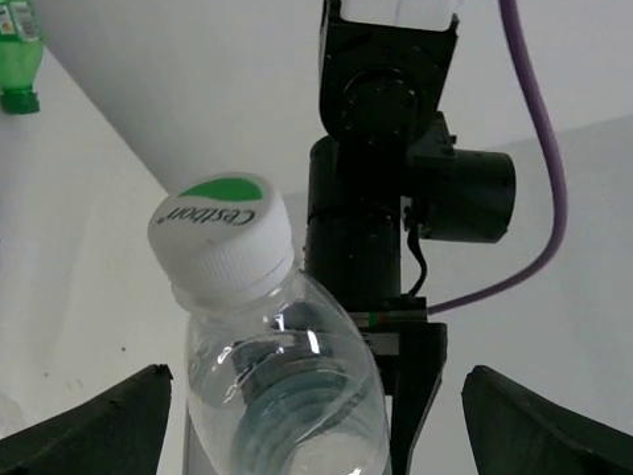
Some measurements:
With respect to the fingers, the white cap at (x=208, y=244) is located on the left.
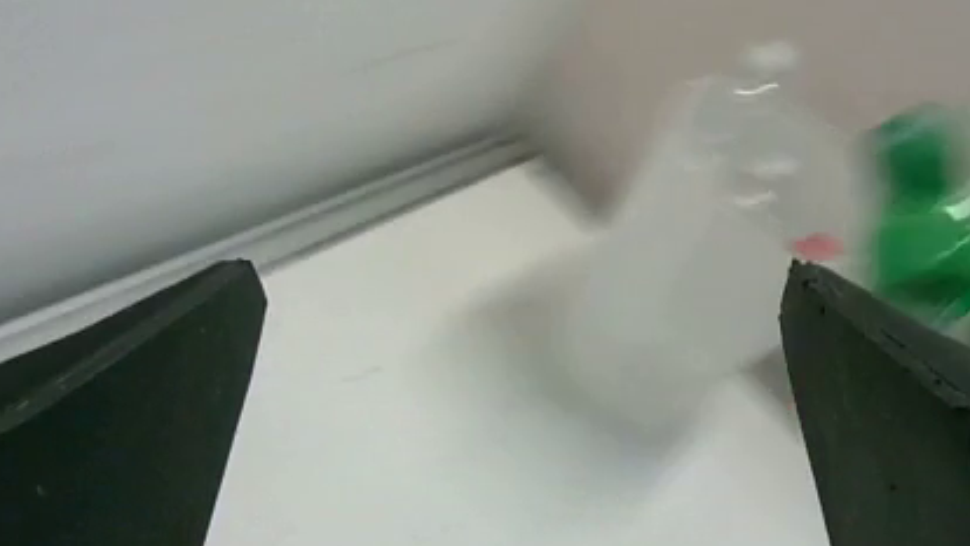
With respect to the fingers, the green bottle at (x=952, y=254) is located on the right.
